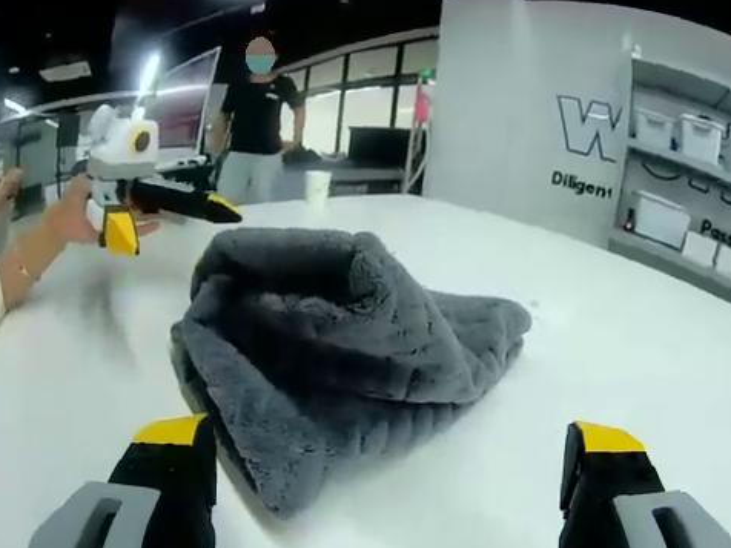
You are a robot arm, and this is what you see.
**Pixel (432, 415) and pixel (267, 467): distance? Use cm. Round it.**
10

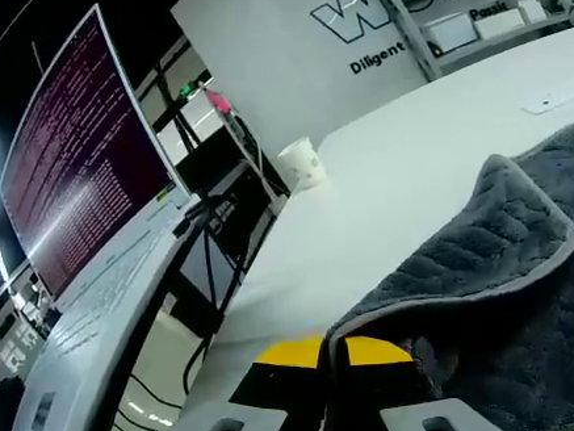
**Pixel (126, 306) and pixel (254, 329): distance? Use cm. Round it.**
17

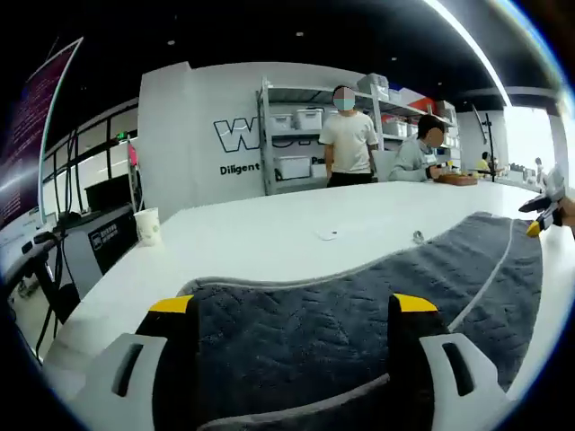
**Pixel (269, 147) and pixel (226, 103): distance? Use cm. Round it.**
109

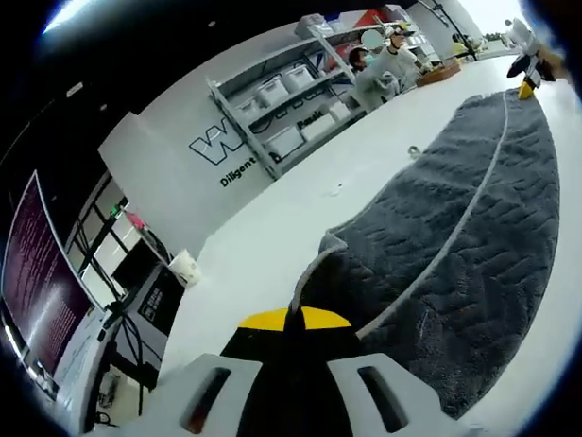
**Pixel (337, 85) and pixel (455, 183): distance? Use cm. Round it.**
311

